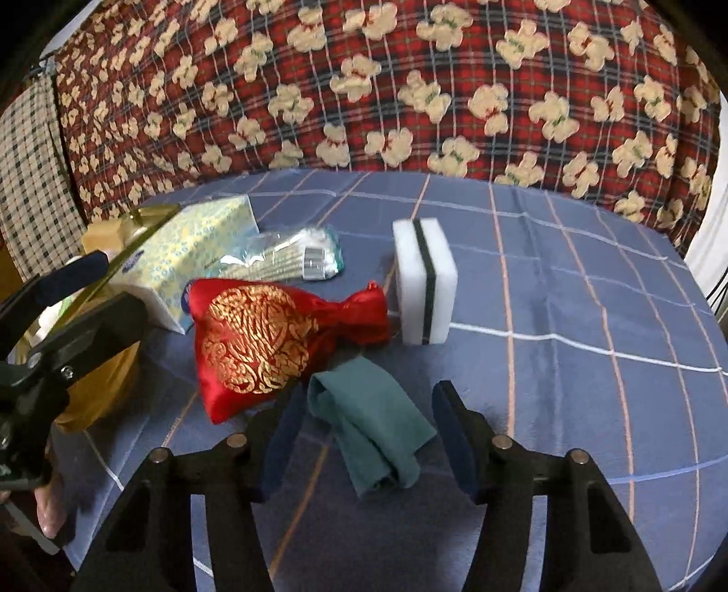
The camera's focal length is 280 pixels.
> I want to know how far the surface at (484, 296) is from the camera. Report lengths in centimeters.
18.9 centimeters.
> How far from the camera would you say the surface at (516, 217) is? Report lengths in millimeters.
272 millimeters.
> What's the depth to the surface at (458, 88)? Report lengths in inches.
10.6 inches.
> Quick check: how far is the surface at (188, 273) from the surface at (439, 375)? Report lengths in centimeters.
18.7 centimeters.
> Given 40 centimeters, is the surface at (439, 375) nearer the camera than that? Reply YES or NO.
YES.
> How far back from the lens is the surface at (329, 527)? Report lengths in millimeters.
97 millimeters.
